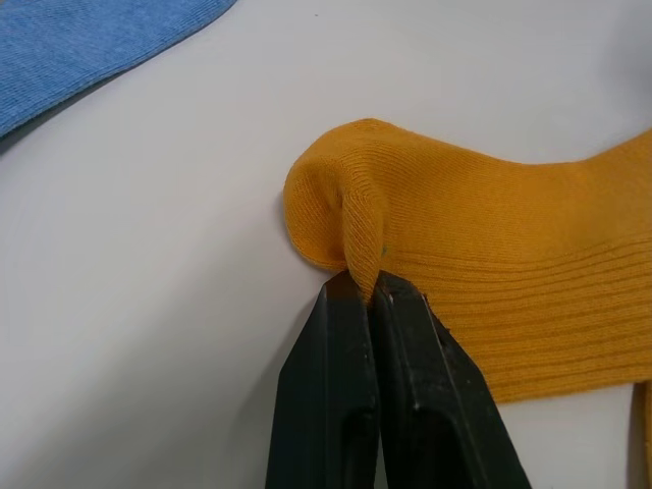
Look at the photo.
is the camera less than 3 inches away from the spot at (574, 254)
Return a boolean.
false
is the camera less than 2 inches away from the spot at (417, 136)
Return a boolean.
false
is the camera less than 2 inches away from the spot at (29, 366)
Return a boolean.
false
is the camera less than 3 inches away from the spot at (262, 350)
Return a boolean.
false
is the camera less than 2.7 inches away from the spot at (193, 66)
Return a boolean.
false
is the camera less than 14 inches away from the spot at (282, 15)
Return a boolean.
true
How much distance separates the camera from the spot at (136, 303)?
3.8 inches
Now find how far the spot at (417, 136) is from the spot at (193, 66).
3.6 inches
